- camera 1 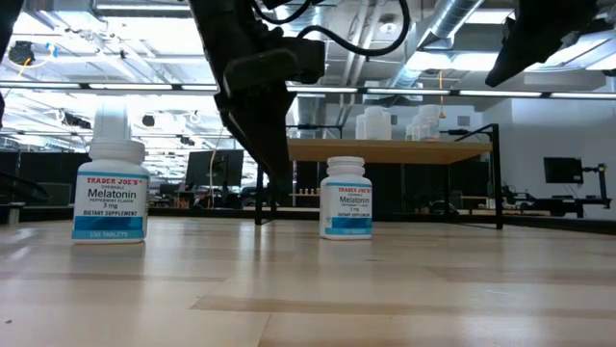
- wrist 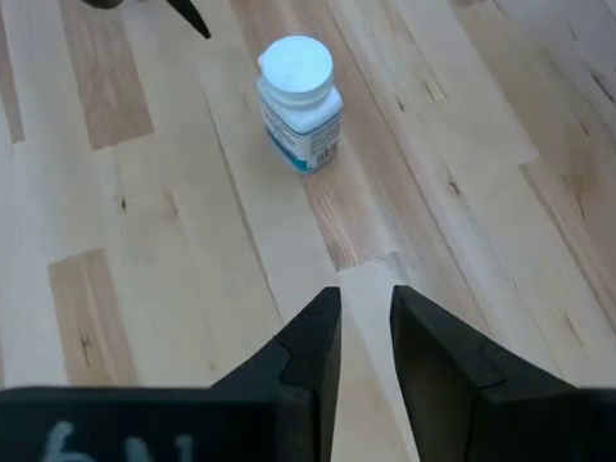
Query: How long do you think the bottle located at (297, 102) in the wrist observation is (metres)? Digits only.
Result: 0.087
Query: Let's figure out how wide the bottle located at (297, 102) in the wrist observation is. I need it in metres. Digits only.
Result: 0.048
